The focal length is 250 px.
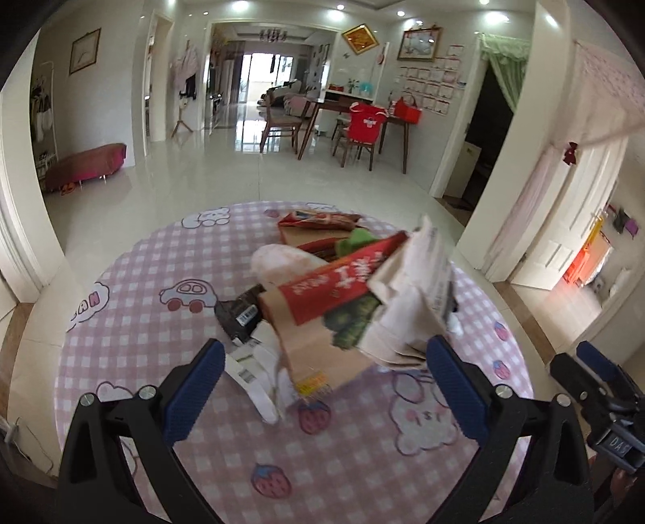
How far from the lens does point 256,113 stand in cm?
416.3

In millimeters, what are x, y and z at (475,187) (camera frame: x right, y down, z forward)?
(1962, -1084, 2690)

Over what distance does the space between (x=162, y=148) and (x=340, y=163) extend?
8.199 ft

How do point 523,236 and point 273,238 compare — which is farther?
point 523,236

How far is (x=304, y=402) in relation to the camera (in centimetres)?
18.3

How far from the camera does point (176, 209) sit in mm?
1591

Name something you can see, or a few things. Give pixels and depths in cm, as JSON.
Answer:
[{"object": "red label", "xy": [318, 290], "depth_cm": 16.8}, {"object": "pink checked cloth", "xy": [169, 346], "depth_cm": 19.0}, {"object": "black wrapper", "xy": [240, 316], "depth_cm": 22.0}, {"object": "crumpled white printed box", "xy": [415, 290], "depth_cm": 19.0}, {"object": "white wad", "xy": [282, 262], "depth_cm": 19.8}]

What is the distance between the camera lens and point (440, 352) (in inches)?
3.71

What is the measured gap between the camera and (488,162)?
7.891 feet

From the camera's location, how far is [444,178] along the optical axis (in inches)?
98.24

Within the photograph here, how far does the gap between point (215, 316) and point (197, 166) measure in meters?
2.601

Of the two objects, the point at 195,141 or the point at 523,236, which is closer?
the point at 523,236

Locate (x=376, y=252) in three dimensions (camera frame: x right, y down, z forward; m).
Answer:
(0.041, -0.015, 0.195)

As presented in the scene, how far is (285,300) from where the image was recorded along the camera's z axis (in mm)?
158

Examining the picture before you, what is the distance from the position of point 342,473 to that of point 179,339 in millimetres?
182

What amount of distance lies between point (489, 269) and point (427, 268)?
1.851 meters

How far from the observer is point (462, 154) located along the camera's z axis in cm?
234.3

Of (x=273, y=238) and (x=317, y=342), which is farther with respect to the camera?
(x=273, y=238)
